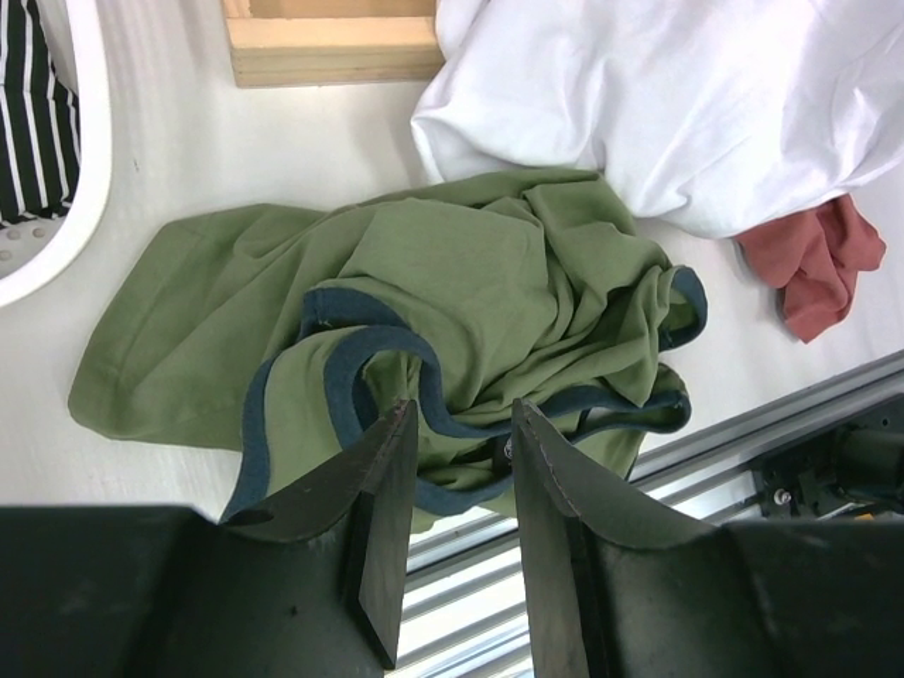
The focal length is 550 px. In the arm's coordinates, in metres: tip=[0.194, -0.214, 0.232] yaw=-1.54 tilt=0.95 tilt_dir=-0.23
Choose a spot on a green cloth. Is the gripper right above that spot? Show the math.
Green cloth: pixel (523, 276)
Where the gripper would land: (371, 386)
Error right in the picture ≈ 0.086 m
Error up in the picture ≈ 0.061 m
Picture right, in the arm's axes = (cos(yaw), sin(yaw)) = (cos(-1.54), sin(-1.54)) = (0.031, -1.000)
Picture up, in the arm's axes = (-sin(yaw), cos(yaw)) = (1.000, 0.031)
Move = error right × picture right + error up × picture up = 0.086 × (0.031, -1.000) + 0.061 × (1.000, 0.031) = (0.064, -0.084) m
Goal = tip + move = (0.194, -0.214) + (0.064, -0.084) = (0.258, -0.298) m
Length of the move = √(0.064² + (-0.084)²) = 0.106 m
Lined up (within 0.02 m)? 0.106 ≥ 0.02, so no
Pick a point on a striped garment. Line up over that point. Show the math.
Striped garment: pixel (38, 112)
Where the gripper would land: (371, 386)
Error right in the picture ≈ -0.160 m
Error up in the picture ≈ 0.138 m
Picture right, in the arm's axes = (cos(yaw), sin(yaw)) = (cos(-1.54), sin(-1.54)) = (0.031, -1.000)
Picture up, in the arm's axes = (-sin(yaw), cos(yaw)) = (1.000, 0.031)
Move = error right × picture right + error up × picture up = -0.160 × (0.031, -1.000) + 0.138 × (1.000, 0.031) = (0.133, 0.164) m
Goal = tip + move = (0.194, -0.214) + (0.133, 0.164) = (0.327, -0.050) m
Length of the move = √(0.133² + 0.164²) = 0.211 m
Lined up before the move (within 0.02 m)? 0.211 ≥ 0.02, so no
